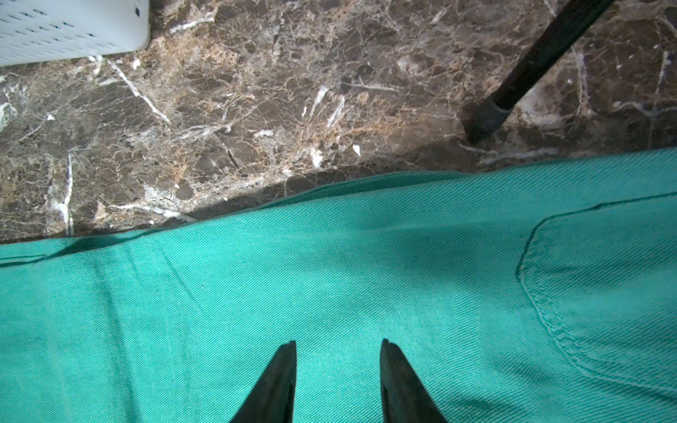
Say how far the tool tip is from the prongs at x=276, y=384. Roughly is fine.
3 centimetres.
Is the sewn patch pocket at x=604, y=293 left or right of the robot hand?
Right.
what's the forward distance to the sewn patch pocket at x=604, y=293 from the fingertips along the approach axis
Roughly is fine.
4 centimetres.
